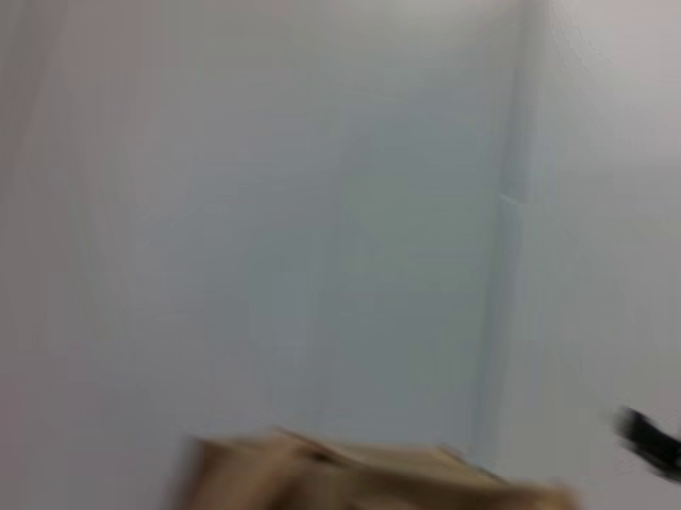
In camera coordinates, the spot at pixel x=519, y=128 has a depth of 109.5 cm.
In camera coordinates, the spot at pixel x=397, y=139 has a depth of 86.8 cm.
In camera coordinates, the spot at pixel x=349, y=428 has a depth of 79.5 cm.
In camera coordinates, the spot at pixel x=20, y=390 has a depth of 51.2 cm.
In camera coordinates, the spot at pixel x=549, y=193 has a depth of 104.9 cm.
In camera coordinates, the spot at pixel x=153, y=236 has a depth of 59.7 cm.
